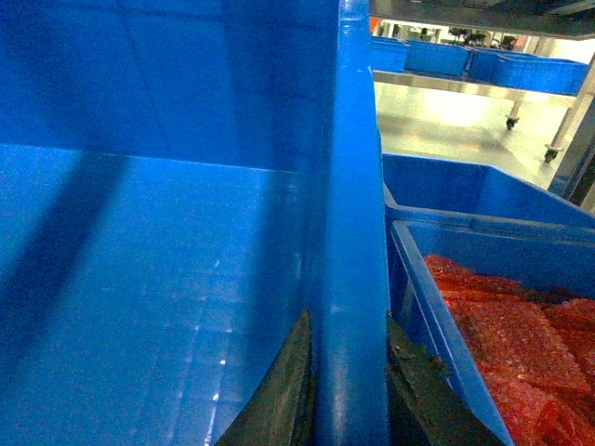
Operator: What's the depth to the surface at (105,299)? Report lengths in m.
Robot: It's 0.253 meters away.
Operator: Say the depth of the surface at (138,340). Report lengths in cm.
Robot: Looks like 23.8 centimeters.
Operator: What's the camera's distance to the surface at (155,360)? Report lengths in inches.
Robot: 9.1 inches or so.
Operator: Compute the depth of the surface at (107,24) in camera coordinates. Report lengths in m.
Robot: Close to 0.253 meters.
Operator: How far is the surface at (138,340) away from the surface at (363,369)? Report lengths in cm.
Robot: roughly 20.1 centimeters
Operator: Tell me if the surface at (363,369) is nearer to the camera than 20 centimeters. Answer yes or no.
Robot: yes
